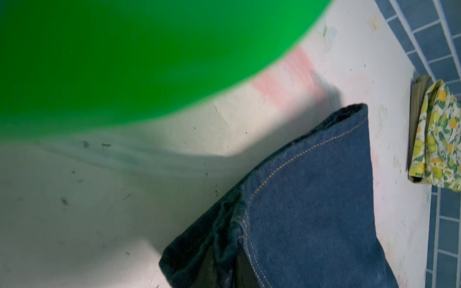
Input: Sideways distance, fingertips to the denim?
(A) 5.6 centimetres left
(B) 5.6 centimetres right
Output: B
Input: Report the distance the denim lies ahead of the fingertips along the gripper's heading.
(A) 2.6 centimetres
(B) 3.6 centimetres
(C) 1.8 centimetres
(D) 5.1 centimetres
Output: B
